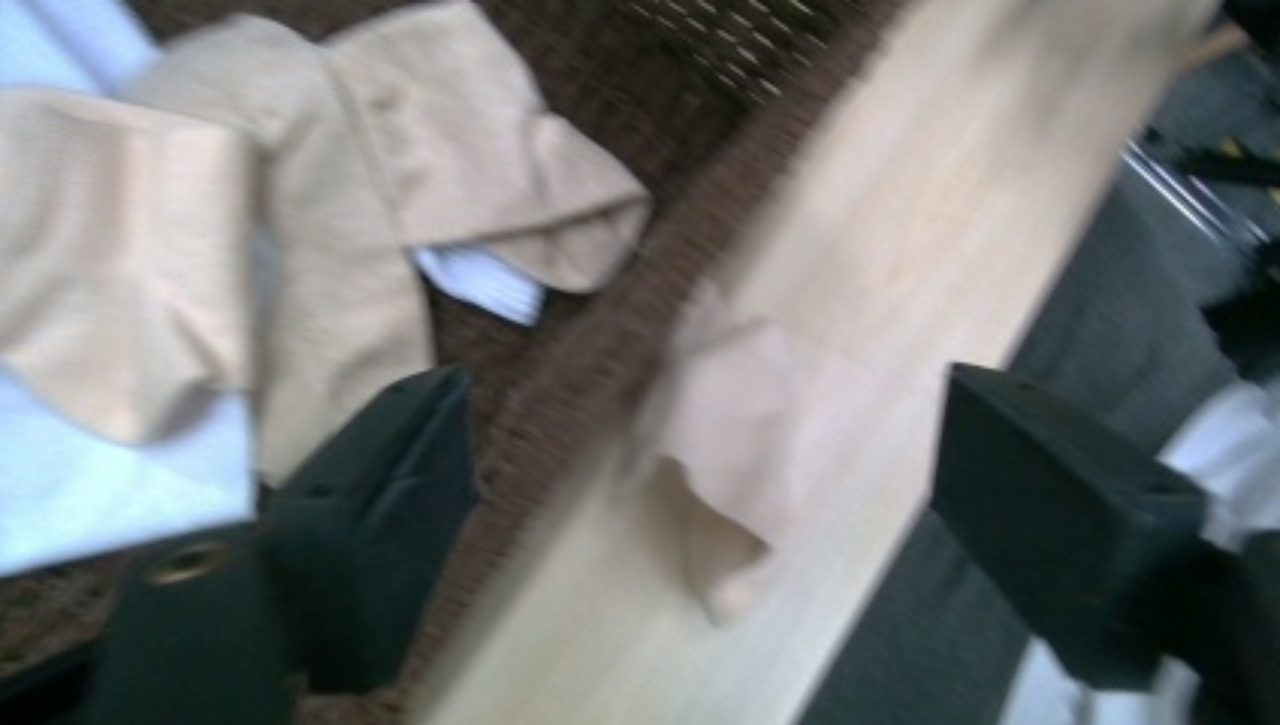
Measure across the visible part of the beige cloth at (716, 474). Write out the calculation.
Actual span ≈ 13.8 cm
Edges: (712, 288), (720, 623)
Apparent span = sqrt((720 - 712)^2 + (623 - 288)^2) = 335 px
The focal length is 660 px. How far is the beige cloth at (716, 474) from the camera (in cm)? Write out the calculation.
Depth = focal length * actual span / apparent span = 660 * 13.8 / 335 = 27.2 cm
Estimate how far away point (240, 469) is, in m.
0.211
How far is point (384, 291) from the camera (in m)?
0.231
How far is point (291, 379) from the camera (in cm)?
22.2
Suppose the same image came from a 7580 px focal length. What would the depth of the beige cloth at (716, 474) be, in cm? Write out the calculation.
Depth = focal length * actual span / apparent span = 7580 * 13.8 / 335 = 312.3 cm
